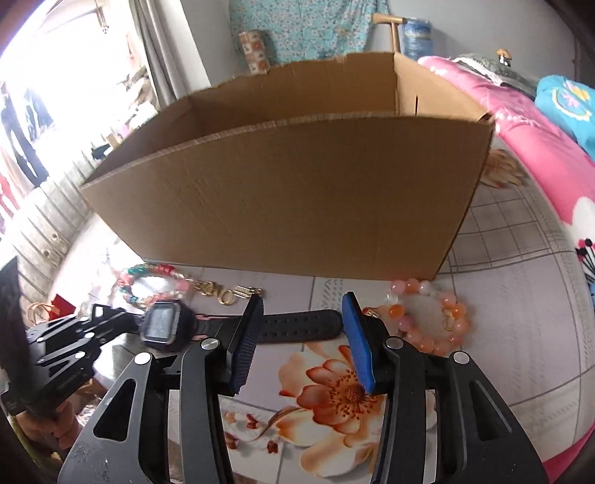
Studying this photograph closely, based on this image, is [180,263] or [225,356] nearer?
[225,356]

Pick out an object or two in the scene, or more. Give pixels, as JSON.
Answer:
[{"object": "cardboard box", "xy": [297, 194]}, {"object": "orange bead bracelet", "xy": [427, 316]}]

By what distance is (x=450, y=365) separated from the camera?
0.198ft

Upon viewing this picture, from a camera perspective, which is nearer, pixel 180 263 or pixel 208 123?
pixel 180 263

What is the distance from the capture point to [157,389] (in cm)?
5.4

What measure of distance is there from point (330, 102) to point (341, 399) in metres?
0.29

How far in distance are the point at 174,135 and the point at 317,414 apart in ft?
1.16

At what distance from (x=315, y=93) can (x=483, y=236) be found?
0.763 feet

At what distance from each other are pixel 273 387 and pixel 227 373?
0.257ft

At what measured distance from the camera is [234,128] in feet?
0.94

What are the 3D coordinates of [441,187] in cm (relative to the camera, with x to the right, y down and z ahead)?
(6.0, -2.5, 8.4)

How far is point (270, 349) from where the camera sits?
0.470ft

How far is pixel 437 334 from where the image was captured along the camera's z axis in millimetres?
118

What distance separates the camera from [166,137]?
24.7 cm

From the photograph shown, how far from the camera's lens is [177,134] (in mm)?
265

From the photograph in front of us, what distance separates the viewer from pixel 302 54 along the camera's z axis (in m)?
1.43

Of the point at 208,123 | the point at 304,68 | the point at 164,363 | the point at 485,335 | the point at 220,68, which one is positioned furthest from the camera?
the point at 220,68

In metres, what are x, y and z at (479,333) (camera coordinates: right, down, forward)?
(0.112, 0.057, 0.106)
